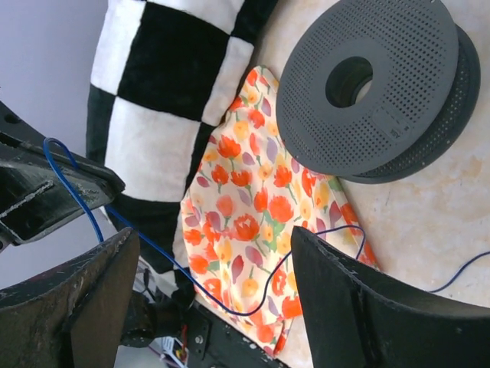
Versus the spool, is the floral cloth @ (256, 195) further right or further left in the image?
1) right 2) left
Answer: 2
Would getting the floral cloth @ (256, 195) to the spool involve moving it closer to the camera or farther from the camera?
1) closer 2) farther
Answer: 1
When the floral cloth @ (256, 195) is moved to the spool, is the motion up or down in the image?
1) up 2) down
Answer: 1
